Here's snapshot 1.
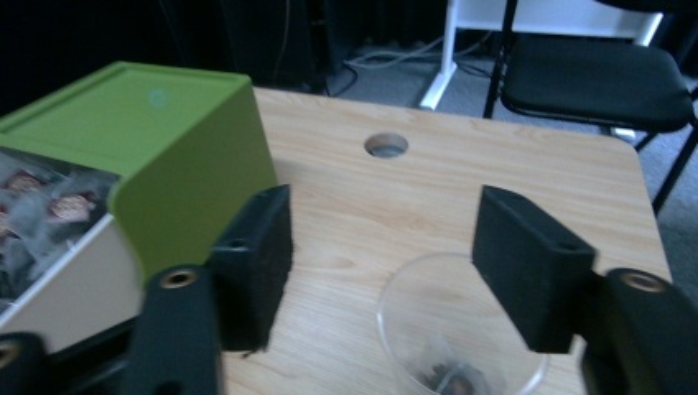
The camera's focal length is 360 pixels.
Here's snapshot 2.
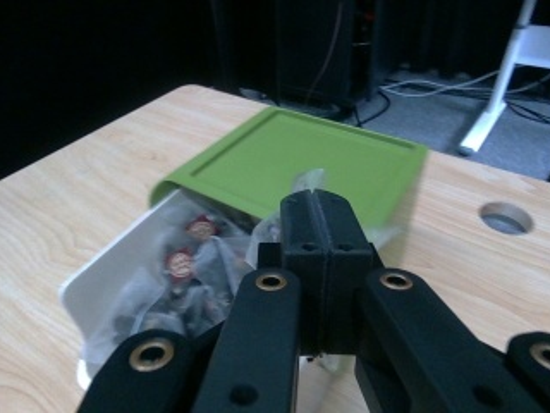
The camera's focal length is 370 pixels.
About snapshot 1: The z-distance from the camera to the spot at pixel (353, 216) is 328 mm.
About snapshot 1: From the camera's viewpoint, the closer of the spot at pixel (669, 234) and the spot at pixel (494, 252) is the spot at pixel (494, 252).
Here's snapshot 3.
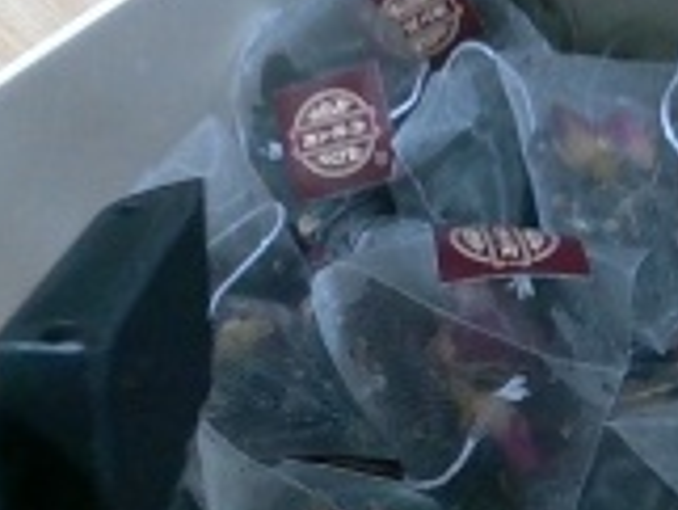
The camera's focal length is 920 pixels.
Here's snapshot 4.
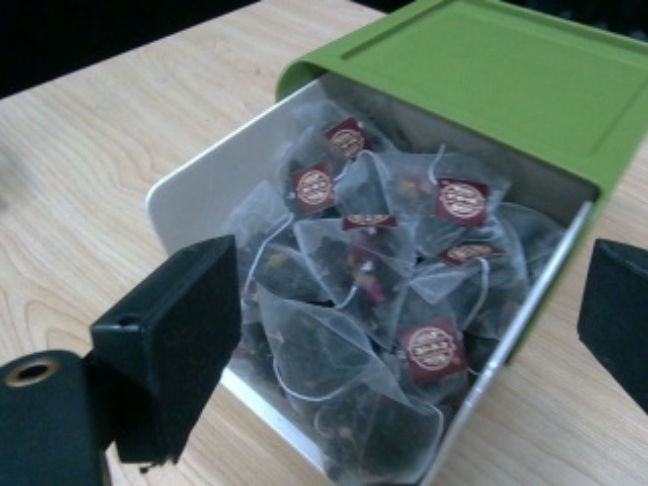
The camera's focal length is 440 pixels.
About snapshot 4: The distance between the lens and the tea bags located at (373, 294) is 158 mm.
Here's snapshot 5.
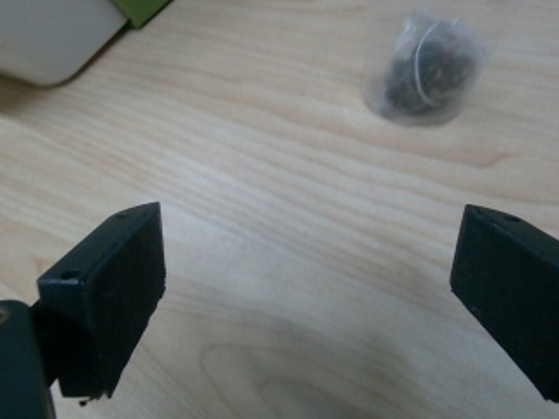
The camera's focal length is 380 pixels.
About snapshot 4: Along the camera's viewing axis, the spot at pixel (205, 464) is 212 mm out.
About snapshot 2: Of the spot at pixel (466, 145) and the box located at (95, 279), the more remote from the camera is the spot at pixel (466, 145).
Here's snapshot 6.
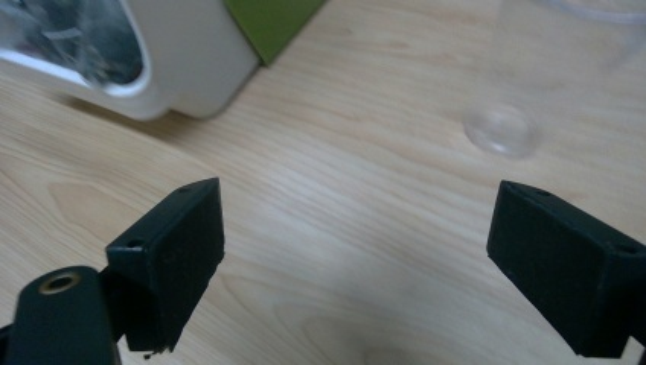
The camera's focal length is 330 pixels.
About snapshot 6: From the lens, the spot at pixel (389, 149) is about 207 mm away.
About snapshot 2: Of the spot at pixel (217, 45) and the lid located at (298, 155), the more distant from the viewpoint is the spot at pixel (217, 45).
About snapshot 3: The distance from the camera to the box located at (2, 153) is 136 mm.
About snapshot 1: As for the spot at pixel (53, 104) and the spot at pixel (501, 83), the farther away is the spot at pixel (501, 83).
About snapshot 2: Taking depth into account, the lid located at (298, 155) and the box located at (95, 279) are 153 mm apart.
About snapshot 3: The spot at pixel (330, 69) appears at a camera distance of 160 mm.
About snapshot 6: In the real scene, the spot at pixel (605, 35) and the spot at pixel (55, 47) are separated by 247 mm, point to point.
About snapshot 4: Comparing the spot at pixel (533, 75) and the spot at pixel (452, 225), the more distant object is the spot at pixel (533, 75).
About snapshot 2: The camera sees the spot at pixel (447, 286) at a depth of 322 mm.
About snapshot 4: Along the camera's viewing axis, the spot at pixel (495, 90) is 182 mm out.
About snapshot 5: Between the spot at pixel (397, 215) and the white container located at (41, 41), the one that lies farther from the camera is the white container located at (41, 41).
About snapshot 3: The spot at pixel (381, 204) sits 155 mm from the camera.
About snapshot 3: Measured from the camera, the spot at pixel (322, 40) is 160 mm away.
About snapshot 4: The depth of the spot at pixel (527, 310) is 122 mm.
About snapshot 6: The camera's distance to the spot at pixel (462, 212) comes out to 181 mm.
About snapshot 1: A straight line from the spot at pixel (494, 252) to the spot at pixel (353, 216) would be 239 mm long.
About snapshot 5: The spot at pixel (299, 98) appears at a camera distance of 194 mm.
